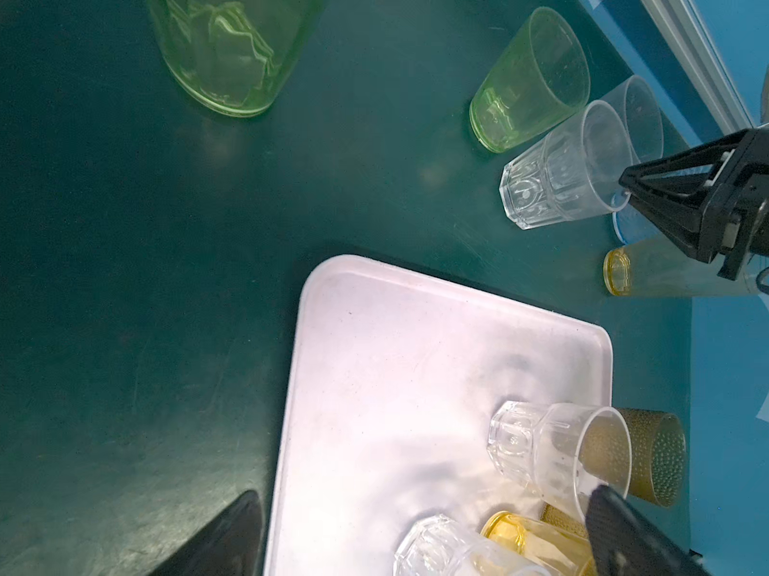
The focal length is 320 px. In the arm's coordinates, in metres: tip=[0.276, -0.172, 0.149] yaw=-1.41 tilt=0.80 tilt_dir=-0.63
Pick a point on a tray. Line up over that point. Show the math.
Tray: pixel (416, 351)
Spot straight below the gripper: (300, 405)
Offset right in the image ≈ 0.087 m
Offset up in the image ≈ 0.028 m
Image right, in the arm's axes = (cos(yaw), sin(yaw)) = (cos(-1.41), sin(-1.41)) = (0.160, -0.987)
Image up, in the arm's axes = (-sin(yaw), cos(yaw)) = (0.987, 0.160)
Move = offset right · image right + offset up · image up = 0.087 · (0.160, -0.987) + 0.028 · (0.987, 0.160) = (0.042, -0.081) m
Target = tip + move = (0.276, -0.172) + (0.042, -0.081) = (0.318, -0.253) m
Distance to move = √(0.042² + (-0.081)²) = 0.091 m
Lined up to begin with (within 0.02 m)? 0.091 ≥ 0.02, so no
